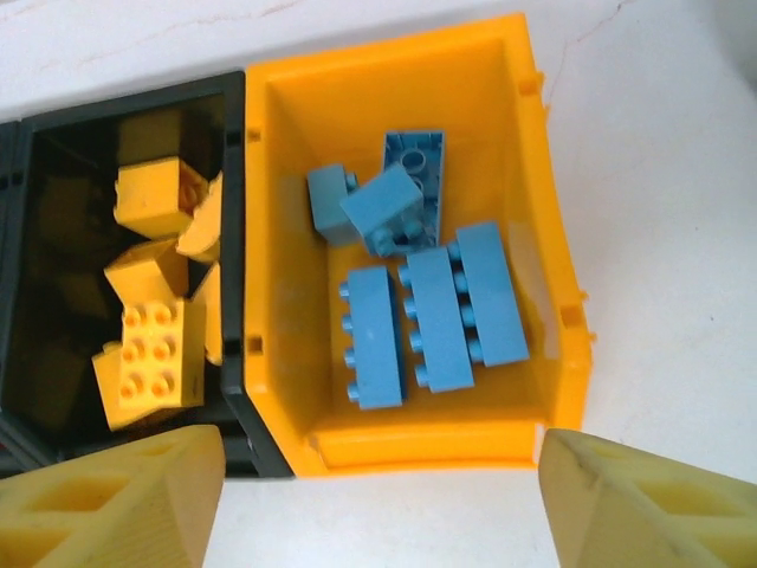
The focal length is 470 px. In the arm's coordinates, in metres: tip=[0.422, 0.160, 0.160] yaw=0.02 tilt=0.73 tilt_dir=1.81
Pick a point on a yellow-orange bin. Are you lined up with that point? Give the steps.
Yellow-orange bin: pixel (402, 432)
Going straight down, the gripper lands at: (429, 424)
Offset right in the image ~ -0.011 m
Offset up in the image ~ -0.004 m
Image right, in the arm's axes = (cos(yaw), sin(yaw)) = (cos(0.02), sin(0.02)) = (1.000, 0.020)
Image up, in the arm's axes = (-sin(yaw), cos(yaw)) = (-0.020, 1.000)
Move = offset right * image right + offset up * image up = -0.011 * (1.000, 0.020) + (-0.004) * (-0.020, 1.000) = (-0.011, -0.004) m
New position = tip + move = (0.422, 0.160) + (-0.011, -0.004) = (0.411, 0.156) m
Distance to move = sqrt((-0.011)**2 + (-0.004)**2) = 0.012 m
Lined up (within 0.02 m)? 0.012 < 0.02, so yes
